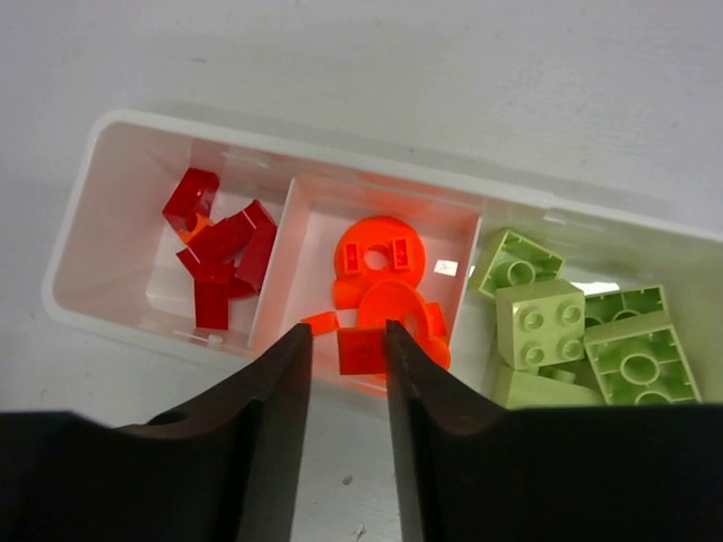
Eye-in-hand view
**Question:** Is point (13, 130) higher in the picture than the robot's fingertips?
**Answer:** Yes.

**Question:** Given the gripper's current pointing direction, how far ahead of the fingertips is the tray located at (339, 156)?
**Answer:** Around 7.4 centimeters.

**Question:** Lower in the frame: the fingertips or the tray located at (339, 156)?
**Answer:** The fingertips.

